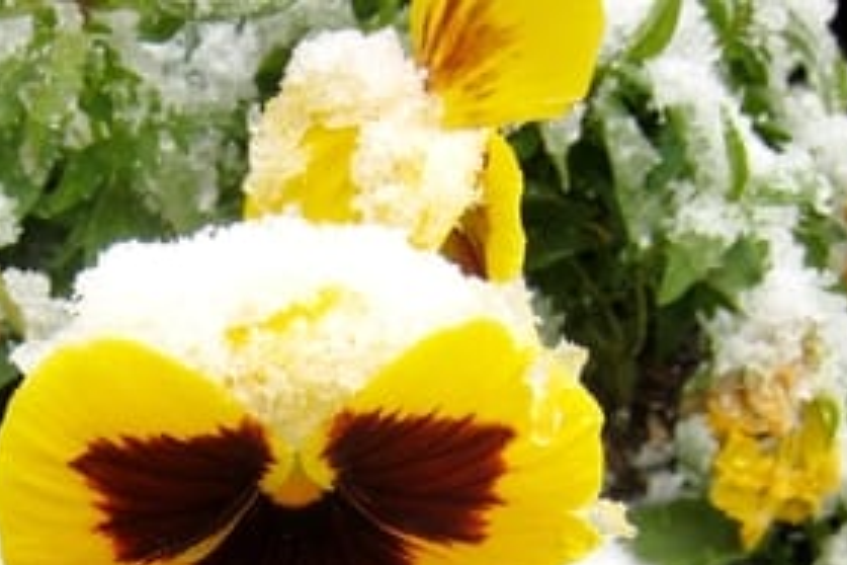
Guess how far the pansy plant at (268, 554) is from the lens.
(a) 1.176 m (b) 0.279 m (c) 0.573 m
(b)
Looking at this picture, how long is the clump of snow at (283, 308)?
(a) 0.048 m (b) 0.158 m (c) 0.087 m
(a)
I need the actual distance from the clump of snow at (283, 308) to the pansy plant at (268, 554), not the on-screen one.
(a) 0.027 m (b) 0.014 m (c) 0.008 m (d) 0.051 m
(a)
